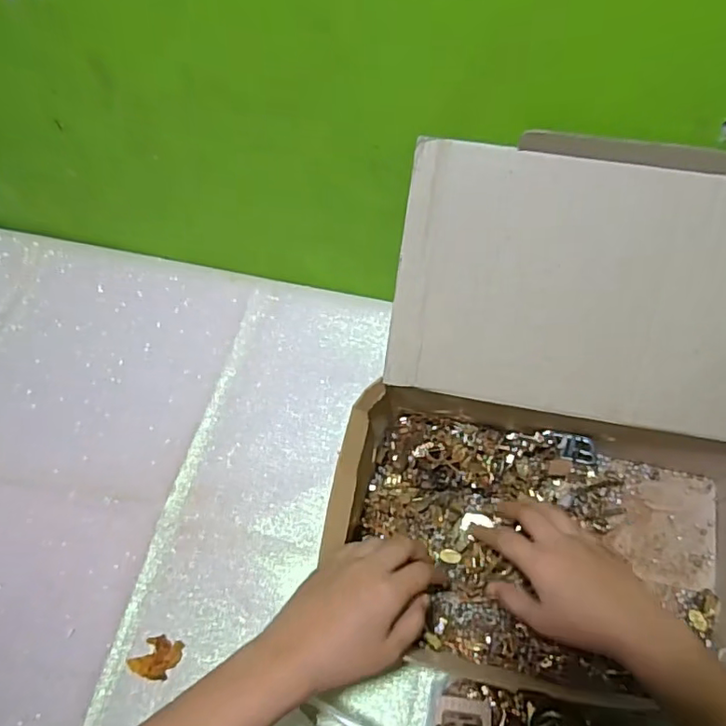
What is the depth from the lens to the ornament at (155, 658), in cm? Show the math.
Opposite edges: (166, 636), (136, 675)
Real size across the line of sight ≈ 4.2 cm
Size in pixels = √((166 - 136)² + (675 - 636)²) = 49 px
Focal length ≈ 580 px
Distance from the camera = focal length × real size / size in pixels = 580 × 4.2 / 49 = 49.7 cm
